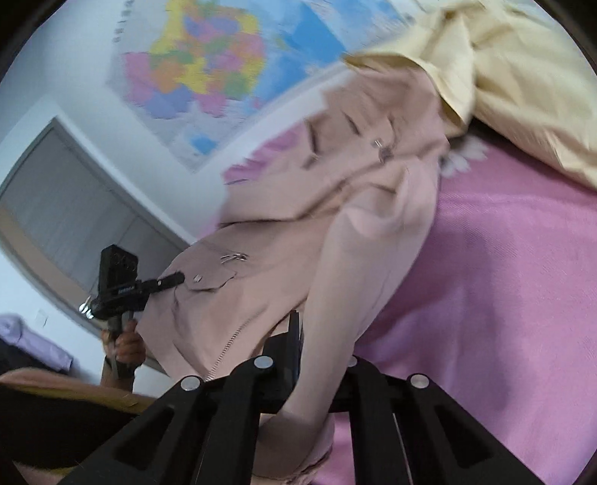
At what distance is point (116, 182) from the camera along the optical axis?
1.174m

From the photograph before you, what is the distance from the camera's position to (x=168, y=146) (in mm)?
787

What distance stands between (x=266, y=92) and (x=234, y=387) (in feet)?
1.986

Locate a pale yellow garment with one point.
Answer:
(519, 84)

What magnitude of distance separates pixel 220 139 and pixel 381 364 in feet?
2.486

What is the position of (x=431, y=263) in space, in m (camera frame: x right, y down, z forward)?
(0.097, 0.014, 0.150)

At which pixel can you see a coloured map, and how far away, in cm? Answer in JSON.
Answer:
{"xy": [208, 73], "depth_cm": 46.9}

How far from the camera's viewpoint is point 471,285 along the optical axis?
0.123 meters

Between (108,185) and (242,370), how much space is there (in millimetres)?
1684

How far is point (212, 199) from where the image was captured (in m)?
1.024

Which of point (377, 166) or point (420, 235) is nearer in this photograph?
point (420, 235)

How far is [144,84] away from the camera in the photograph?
0.527 metres

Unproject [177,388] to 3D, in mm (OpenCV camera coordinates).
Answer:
(-41, 49, 60)

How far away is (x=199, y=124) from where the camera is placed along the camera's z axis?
0.645 meters

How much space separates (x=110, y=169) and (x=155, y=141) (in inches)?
27.16

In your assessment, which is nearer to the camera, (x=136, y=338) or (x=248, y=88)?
(x=136, y=338)

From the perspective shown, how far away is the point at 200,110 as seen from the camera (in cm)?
59.4

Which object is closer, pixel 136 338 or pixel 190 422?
pixel 190 422

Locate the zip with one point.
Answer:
(226, 349)

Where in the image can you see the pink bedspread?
(507,285)

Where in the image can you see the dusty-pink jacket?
(269, 285)

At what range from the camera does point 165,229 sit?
4.687 ft
